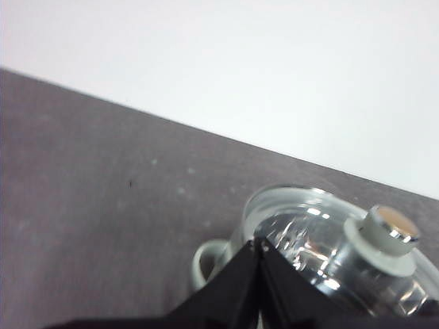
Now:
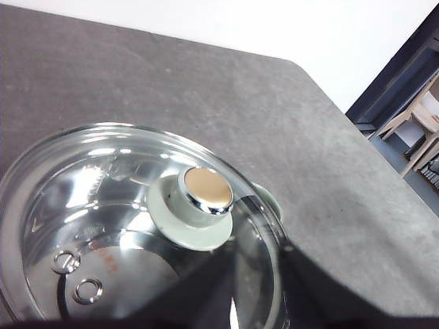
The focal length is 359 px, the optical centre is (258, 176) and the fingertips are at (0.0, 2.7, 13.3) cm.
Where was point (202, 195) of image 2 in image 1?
[392, 224]
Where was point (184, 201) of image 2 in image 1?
[376, 226]
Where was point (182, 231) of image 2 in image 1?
[374, 254]
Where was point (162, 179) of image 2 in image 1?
[355, 220]
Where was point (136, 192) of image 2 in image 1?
[332, 249]
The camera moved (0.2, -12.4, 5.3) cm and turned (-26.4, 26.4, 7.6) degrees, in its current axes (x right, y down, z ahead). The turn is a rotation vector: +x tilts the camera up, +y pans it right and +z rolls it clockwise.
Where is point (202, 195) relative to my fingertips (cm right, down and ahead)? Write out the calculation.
Same point in image 1: (392, 224)
Lens distortion: small
Corrected for the turn = (392, 224) rotated by (26.4, -26.4, -7.6) degrees = (214, 46)
Parallax in y = 46 - 195 = -149 px
Pixels from centre = 46 - 176 = -130 px
Depth = (focal length * move down - pixels from centre * move ahead) / parallax = (359 * (-12.4) - (-130) * 5.3) / (-149) = (-4451.6 - (-689)) / (-149) = -3762.6 / (-149) = 25.3 cm
Right of the camera = (x - centre x) * depth / focal length = (202 - 258) * 25.3 / 359 = -3.9 cm
Down from the camera = (y - centre y) * depth / focal length = (195 - 176) * 25.3 / 359 = 1.3 cm
Offset = (right, down, depth) - fingertips = (-3.9, 1.3, 25.3) - (0.0, 2.7, 13.3) = (-3.9, -1.4, 12.0) cm
Between the fingers? no
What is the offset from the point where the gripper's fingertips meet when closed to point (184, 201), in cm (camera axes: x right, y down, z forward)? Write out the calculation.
Same point in image 1: (376, 226)
Lens distortion: small
Corrected for the turn = (376, 226) rotated by (26.4, -26.4, -7.6) degrees = (199, 50)
Parallax in y = 50 - 201 = -151 px
Pixels from centre = 50 - 176 = -126 px
Depth = (focal length * move down - pixels from centre * move ahead) / parallax = (359 * (-12.4) - (-126) * 5.3) / (-151) = (-4451.6 - (-667.8)) / (-151) = -3783.8 / (-151) = 25.1 cm
Right of the camera = (x - centre x) * depth / focal length = (184 - 258) * 25.1 / 359 = -5.2 cm
Down from the camera = (y - centre y) * depth / focal length = (201 - 176) * 25.1 / 359 = 1.7 cm
Offset = (right, down, depth) - fingertips = (-5.2, 1.7, 25.1) - (0.0, 2.7, 13.3) = (-5.2, -1.0, 11.8) cm
Between the fingers? no
